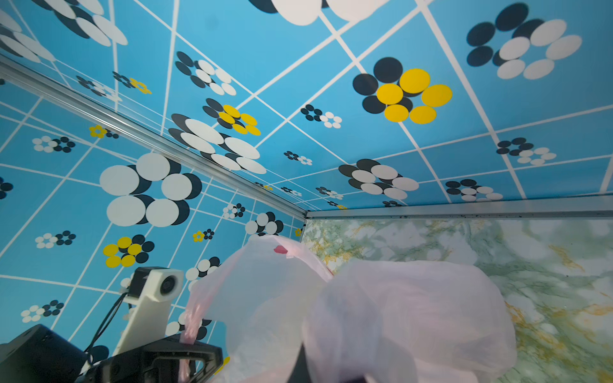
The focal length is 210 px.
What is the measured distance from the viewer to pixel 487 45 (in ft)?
0.65

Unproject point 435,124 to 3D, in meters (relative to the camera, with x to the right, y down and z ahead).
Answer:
(0.156, -0.081, 0.298)

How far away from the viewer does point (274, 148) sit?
50.6 centimetres

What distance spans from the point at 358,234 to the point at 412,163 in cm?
27.3

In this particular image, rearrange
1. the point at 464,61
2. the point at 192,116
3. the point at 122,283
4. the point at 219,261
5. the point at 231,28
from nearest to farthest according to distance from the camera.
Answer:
the point at 464,61
the point at 231,28
the point at 192,116
the point at 122,283
the point at 219,261

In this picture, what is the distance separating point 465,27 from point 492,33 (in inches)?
0.93

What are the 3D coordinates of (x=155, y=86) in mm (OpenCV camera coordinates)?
(-331, -184, 418)

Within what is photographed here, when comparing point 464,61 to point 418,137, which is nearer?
point 464,61

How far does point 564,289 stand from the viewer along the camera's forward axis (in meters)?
0.28

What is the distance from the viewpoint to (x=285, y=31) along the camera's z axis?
0.803ft

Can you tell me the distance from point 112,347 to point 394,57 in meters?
0.85

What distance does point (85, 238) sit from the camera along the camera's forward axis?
0.53 meters

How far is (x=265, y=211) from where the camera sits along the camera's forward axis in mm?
828

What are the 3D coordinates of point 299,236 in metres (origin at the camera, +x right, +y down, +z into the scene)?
(-0.099, 0.198, 0.909)

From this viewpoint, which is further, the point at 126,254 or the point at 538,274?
the point at 126,254

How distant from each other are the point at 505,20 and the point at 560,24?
0.130 feet

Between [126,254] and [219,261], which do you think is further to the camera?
[219,261]

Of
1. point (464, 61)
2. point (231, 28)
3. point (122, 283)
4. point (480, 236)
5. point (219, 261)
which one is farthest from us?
point (219, 261)

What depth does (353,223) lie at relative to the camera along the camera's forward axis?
0.63 meters

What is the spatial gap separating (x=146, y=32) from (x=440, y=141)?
1.495 ft

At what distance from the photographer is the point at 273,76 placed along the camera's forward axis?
1.015 ft

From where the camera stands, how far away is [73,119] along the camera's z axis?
0.54m

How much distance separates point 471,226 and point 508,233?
55mm
